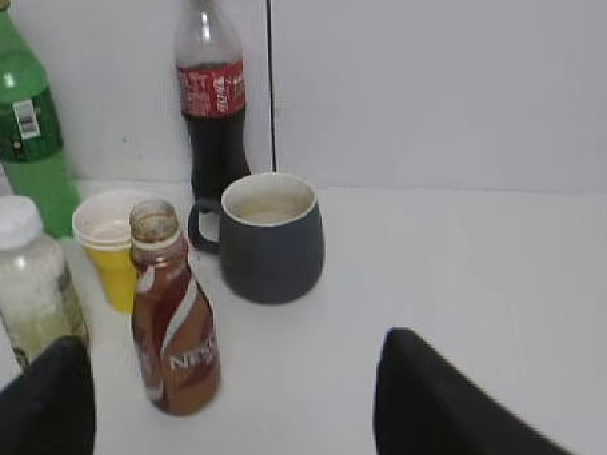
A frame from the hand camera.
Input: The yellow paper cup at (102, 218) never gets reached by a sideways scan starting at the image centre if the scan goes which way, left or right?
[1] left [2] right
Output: [2] right
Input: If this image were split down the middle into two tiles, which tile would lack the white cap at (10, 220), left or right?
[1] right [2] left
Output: [1] right
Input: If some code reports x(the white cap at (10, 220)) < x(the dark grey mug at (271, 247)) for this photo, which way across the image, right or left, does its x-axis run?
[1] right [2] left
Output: [1] right
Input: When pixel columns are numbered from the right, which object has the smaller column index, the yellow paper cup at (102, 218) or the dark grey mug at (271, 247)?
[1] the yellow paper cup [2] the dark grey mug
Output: [2] the dark grey mug
